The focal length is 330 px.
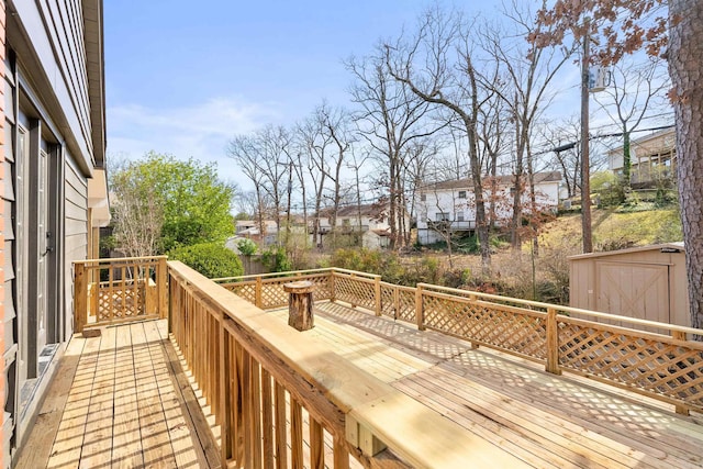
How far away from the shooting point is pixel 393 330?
6.28m

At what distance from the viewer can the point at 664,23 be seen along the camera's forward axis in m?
4.00

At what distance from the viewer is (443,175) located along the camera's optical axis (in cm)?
1434

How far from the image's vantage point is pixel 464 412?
322cm

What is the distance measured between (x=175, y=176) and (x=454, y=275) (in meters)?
11.6

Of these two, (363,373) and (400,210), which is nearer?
(363,373)

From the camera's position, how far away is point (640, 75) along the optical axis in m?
9.02

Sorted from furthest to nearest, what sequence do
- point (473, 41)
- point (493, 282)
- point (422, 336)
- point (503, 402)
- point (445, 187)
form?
point (445, 187) > point (473, 41) > point (493, 282) > point (422, 336) > point (503, 402)

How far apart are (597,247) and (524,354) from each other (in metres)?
7.37

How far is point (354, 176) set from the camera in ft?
63.3

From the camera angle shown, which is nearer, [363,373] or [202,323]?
[363,373]

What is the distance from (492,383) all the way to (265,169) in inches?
763

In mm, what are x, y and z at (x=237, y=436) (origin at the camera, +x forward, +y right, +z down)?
(1610, -547, 973)

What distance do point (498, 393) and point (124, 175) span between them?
1525cm

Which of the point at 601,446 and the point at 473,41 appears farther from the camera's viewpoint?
the point at 473,41

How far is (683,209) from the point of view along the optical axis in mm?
3916

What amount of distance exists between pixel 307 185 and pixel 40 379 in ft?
61.0

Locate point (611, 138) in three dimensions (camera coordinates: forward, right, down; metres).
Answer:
(13.20, 10.25, -3.77)

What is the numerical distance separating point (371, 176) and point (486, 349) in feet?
43.3

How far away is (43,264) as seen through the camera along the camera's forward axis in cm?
277

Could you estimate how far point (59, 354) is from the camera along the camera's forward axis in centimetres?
317

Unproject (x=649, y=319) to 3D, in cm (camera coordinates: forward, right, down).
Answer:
(569, 507, 144)

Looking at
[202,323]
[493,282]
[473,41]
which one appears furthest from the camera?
[473,41]
